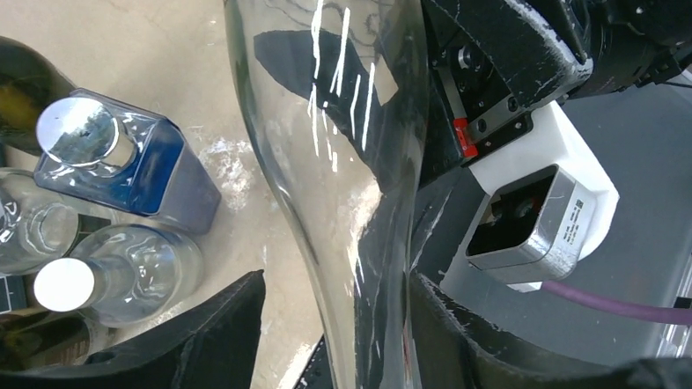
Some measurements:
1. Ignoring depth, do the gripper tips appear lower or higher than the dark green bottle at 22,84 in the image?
lower
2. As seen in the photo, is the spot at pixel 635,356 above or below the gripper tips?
below
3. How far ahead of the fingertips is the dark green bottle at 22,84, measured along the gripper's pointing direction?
roughly 16.9 centimeters
